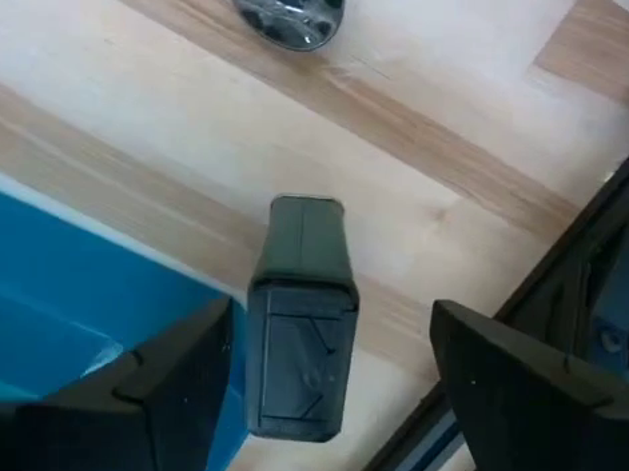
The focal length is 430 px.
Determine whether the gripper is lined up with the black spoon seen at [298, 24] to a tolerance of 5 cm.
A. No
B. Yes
A
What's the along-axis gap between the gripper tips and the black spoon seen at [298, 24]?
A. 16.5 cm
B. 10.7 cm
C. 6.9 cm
C
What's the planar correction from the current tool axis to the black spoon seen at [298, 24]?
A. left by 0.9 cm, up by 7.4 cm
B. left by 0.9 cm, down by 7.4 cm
A
